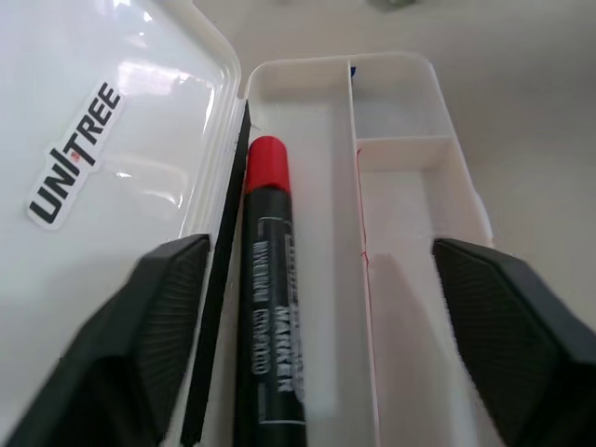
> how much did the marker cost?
i can't tell the marker's price from a photo.
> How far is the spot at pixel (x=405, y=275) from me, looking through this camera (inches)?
Somewhere near 4.8 inches.
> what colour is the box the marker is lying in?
the box is white.
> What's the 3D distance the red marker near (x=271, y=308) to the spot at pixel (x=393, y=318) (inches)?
It's about 1.5 inches.
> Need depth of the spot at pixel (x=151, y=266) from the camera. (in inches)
3.1 inches from the camera.
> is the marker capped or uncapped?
the end of the marker that's in view has its cap on.
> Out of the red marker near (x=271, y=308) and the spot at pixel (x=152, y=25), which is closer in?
The red marker near (x=271, y=308) is closest.
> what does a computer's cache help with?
getting to frequently used data faster
